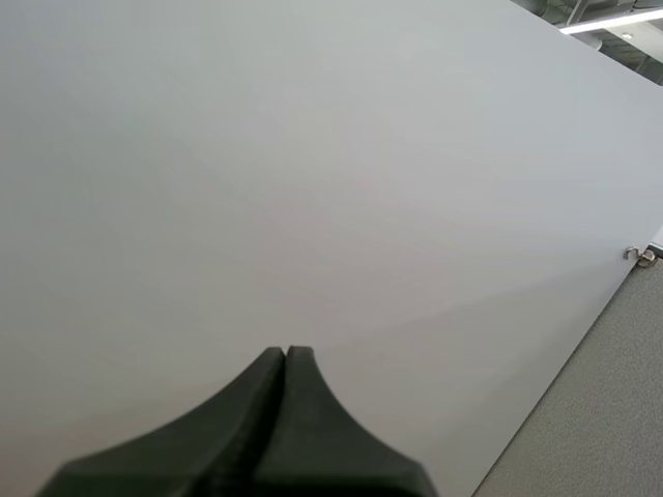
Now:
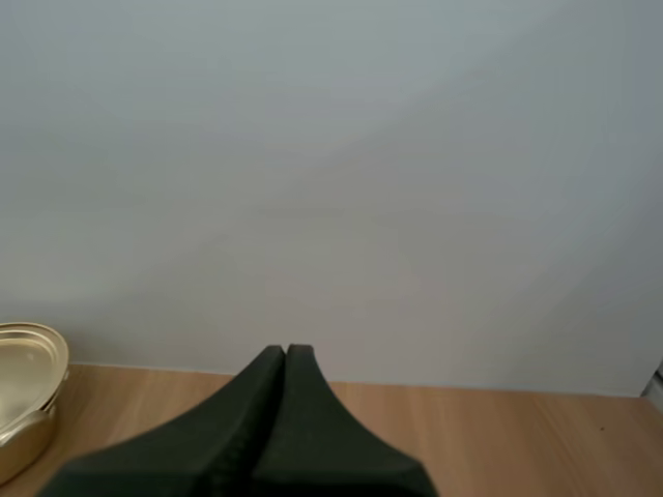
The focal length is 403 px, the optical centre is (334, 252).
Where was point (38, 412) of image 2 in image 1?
out of view
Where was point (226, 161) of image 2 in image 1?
[99, 373]
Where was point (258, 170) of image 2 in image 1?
[127, 384]
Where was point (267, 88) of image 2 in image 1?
[150, 333]
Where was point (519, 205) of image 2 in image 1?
hidden
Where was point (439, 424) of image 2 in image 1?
out of view
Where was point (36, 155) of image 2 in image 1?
out of view
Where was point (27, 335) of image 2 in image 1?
out of view
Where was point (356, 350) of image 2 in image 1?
out of view
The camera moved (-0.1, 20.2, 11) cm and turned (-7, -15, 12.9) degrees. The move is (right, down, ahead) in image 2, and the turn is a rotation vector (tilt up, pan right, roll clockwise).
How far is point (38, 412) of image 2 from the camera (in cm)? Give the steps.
Match in image 1: out of view, so can't triangulate
Depth by eye ≈ 39.8 cm
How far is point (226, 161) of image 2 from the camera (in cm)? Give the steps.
Match in image 1: (99, 373)
Lens distortion: small
With the camera's turn undone = (99, 373) rotated by (7, 15, -12.9) degrees = (251, 344)
Parallax in y = 344 - 161 = 183 px
Pixels from centre = 344 - 252 = 92 px
Depth = (focal length × move down - pixels from centre × move ahead) / parallax = (403 × 20.2 - 92 × 11) / 183 = (8140.6 - 1012) / 183 = 7128.6 / 183 = 39.0 cm
